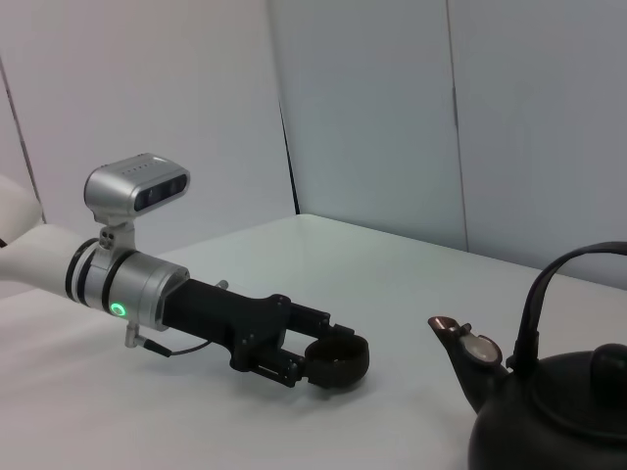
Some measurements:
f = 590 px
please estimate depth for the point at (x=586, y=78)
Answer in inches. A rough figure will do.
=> ~22 inches
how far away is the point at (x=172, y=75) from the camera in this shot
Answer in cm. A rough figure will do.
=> ~89 centimeters
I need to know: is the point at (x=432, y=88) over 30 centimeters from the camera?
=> yes
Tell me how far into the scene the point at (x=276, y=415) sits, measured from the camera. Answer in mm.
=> ~446 millimeters
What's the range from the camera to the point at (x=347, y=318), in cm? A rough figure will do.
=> ~60 centimeters
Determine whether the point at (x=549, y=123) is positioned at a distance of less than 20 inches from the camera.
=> no
